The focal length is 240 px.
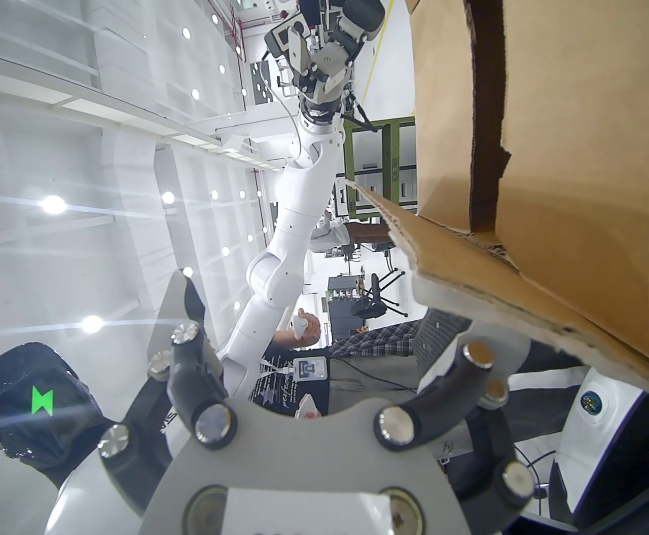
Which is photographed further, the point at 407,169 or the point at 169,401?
the point at 407,169

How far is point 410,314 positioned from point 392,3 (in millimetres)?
3373

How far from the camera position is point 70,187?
3034 mm

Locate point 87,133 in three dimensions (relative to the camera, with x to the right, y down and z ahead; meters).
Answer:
(-3.166, -1.815, 3.210)

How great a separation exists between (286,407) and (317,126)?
0.769m

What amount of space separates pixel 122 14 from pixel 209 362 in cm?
562.0

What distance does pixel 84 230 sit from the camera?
125.68 inches

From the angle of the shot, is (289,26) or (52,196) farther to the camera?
(52,196)

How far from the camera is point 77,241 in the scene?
311.7 cm

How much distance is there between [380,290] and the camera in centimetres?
345.7

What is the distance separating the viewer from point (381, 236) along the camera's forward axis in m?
2.826

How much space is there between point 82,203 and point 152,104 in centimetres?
194.9

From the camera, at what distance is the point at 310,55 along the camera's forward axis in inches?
12.45

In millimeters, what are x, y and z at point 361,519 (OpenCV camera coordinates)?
(9, 49, 43)

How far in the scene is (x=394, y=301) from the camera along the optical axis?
11.087 feet

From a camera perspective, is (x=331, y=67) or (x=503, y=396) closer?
(x=503, y=396)

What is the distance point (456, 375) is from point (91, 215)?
4541 millimetres

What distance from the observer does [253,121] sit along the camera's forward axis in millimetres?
5310

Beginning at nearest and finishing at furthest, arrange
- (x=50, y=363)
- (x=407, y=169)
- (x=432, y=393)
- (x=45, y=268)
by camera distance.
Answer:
1. (x=432, y=393)
2. (x=50, y=363)
3. (x=407, y=169)
4. (x=45, y=268)

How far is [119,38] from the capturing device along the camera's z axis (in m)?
3.212

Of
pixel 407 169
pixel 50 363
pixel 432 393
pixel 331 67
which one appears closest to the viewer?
pixel 432 393

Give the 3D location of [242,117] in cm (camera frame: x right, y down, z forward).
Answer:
(-157.7, -319.0, 525.5)

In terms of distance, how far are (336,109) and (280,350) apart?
0.807 metres
